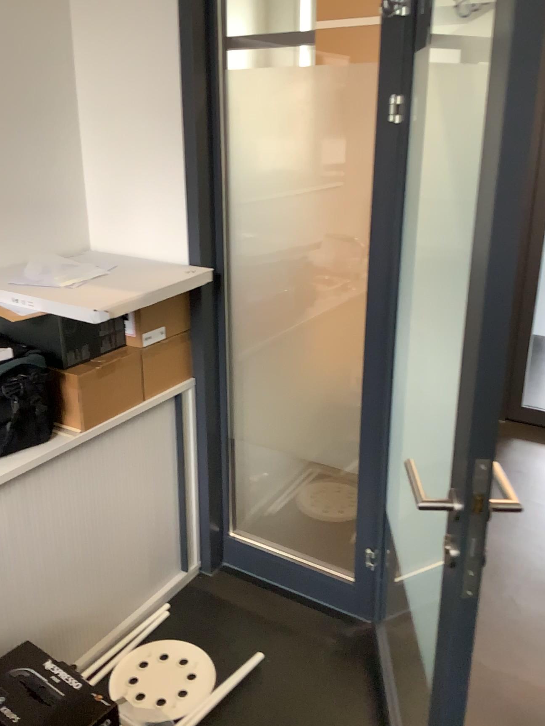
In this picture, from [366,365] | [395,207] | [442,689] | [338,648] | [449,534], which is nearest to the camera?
[449,534]

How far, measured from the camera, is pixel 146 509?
221 centimetres

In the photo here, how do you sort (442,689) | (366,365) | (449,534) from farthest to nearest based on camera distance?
(366,365) → (442,689) → (449,534)

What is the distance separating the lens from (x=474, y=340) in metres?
0.96

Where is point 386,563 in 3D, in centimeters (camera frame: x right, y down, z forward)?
(35, 63, 210)

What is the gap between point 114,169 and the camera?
219cm

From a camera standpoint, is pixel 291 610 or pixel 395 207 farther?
pixel 291 610

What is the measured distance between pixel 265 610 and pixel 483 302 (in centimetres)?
169

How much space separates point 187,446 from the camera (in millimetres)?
2304

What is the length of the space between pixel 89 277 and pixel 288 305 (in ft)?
2.05

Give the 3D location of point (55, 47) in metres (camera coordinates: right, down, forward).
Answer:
(-0.69, -1.00, 2.05)

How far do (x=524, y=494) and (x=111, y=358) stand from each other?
6.67ft

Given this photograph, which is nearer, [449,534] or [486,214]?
[486,214]

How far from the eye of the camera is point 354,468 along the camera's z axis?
220 cm

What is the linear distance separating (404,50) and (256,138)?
1.78 ft

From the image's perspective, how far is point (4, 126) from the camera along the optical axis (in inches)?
76.5

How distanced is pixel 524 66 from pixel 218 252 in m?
1.44

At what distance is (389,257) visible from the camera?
182cm

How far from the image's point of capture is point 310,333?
2.12 m

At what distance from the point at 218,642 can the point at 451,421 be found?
1450 mm

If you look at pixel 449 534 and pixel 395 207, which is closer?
pixel 449 534

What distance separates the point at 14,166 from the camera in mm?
2000

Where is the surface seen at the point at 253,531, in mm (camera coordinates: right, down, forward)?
(-77, 688, 2724)
